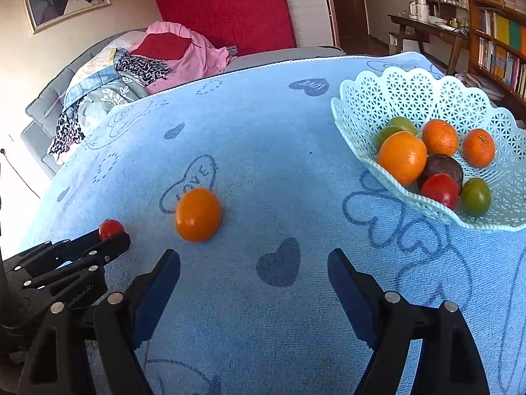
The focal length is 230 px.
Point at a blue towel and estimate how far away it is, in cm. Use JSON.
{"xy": [255, 342], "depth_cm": 11.9}
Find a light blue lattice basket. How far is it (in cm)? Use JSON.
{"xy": [370, 99], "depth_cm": 19.8}
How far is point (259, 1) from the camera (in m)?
2.052
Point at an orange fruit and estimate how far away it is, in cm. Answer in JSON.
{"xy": [403, 152], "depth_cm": 12.7}
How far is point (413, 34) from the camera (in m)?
1.571
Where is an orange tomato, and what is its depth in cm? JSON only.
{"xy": [198, 212], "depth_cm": 16.5}
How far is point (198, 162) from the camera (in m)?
0.250
